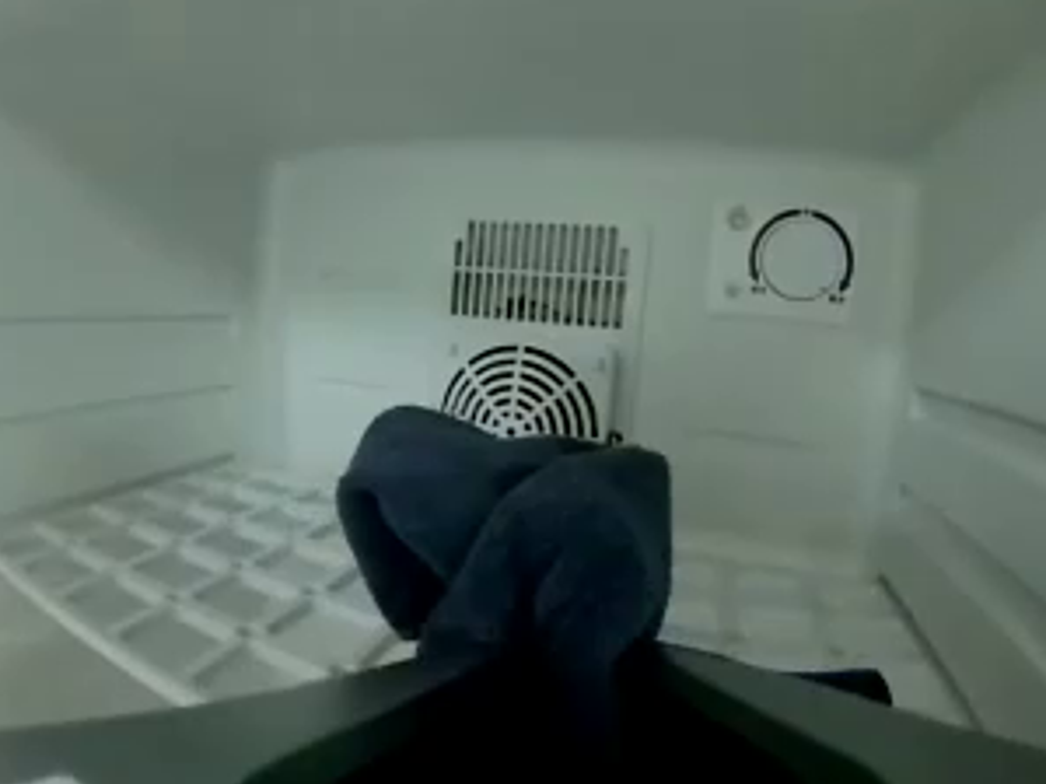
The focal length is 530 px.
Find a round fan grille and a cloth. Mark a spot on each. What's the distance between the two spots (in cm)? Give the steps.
Round fan grille: pixel (533, 397), depth ≈ 24.5 cm
Cloth: pixel (505, 519), depth ≈ 10.7 cm
Difference in the image plane ≈ 2.4 cm
Depth difference = 24.5 − 10.7 = 13.8 cm
Distance = √(difference in the image plane² + depth difference²) = √(2.4² + 13.8²) = 14.0 cm
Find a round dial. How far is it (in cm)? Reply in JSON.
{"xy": [799, 257], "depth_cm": 21.8}
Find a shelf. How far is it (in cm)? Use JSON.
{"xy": [176, 558], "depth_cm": 16.9}
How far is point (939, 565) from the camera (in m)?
0.155
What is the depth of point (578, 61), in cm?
16.2
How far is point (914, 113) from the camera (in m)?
0.155
